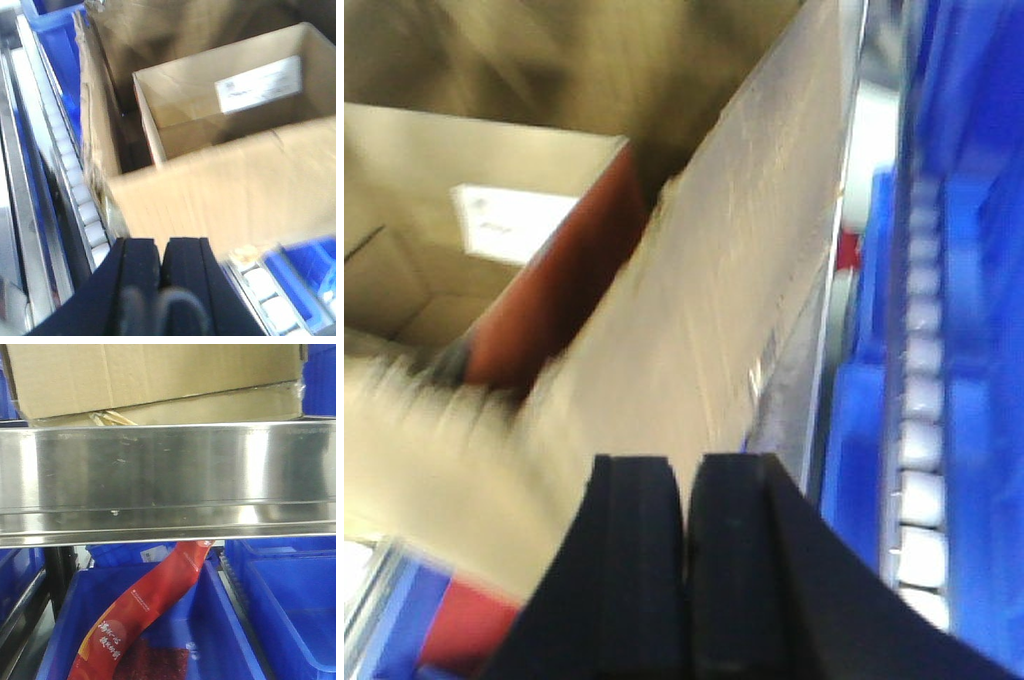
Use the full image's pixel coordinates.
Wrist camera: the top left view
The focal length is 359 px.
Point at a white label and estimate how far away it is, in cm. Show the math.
Pixel: (258, 85)
Endpoints: (217, 100), (300, 72)
Size in the image = √((300 − 217)² + (100 − 72)²) = 88 px
True size ≈ 9.8 cm
Distance from the camera = focal length × true size ÷ size in the image = 359 × 9.8 ÷ 88 = 40.0 cm
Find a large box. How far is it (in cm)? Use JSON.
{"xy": [280, 183], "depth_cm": 27.2}
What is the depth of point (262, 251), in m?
0.359
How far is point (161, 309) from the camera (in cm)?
8.2
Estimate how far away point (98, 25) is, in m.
0.465
